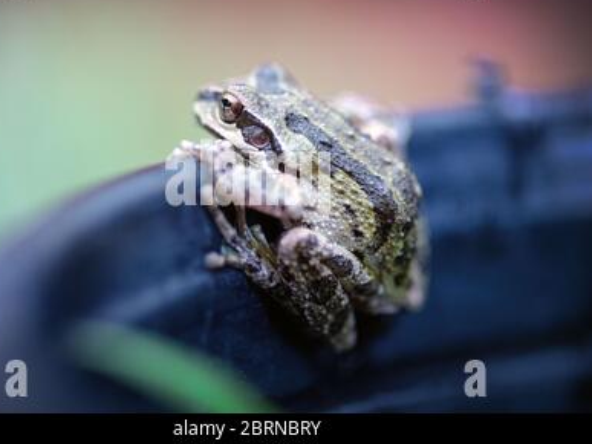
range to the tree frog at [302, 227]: 0.12 m
